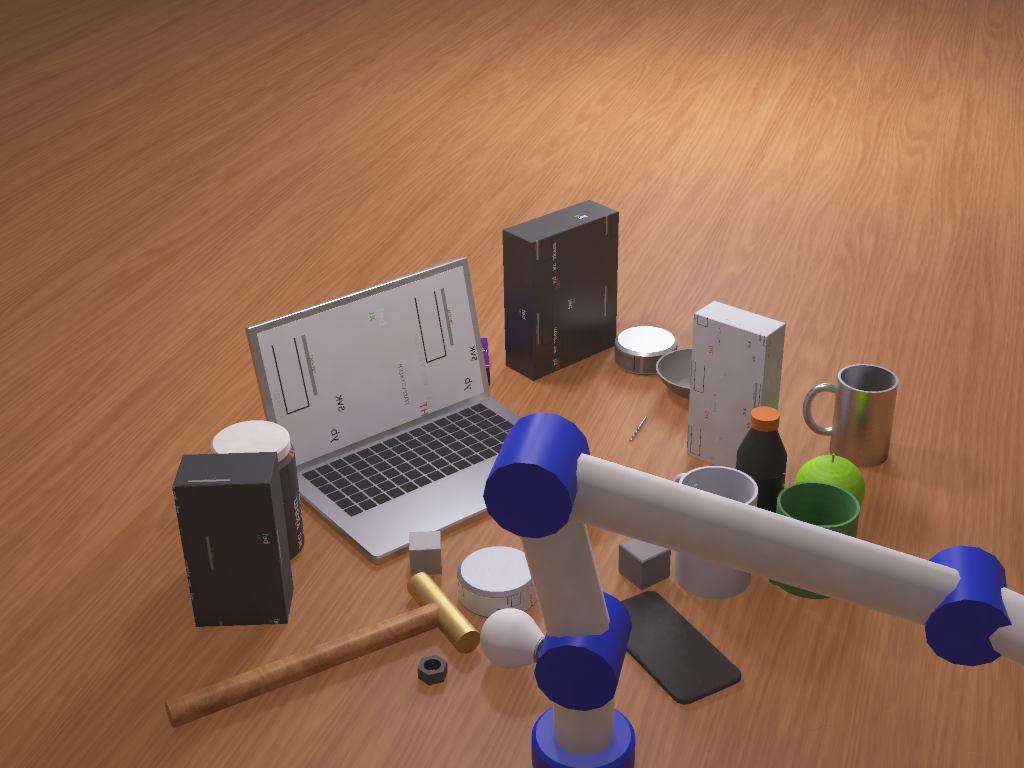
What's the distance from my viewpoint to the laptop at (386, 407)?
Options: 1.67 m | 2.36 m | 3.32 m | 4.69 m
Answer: 1.67 m
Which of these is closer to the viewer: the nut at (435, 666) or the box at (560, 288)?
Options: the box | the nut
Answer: the nut
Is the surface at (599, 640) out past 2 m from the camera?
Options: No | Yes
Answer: No
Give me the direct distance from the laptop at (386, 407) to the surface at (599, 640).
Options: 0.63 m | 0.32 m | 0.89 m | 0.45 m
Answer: 0.63 m
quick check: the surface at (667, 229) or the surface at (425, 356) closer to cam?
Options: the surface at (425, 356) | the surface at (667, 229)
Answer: the surface at (425, 356)
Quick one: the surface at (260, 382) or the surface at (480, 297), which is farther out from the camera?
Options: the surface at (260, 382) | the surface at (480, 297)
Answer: the surface at (480, 297)
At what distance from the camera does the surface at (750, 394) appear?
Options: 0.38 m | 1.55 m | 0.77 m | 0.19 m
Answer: 1.55 m
